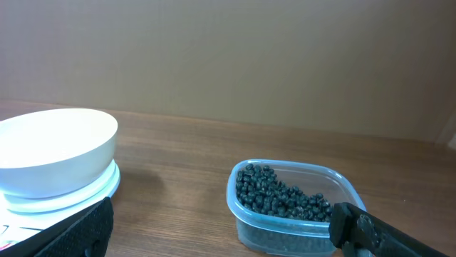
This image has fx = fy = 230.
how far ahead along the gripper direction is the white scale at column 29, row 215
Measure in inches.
Around 5.4 inches to go.
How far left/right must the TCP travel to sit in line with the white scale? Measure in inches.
For the white scale: 9.5 inches to the left.
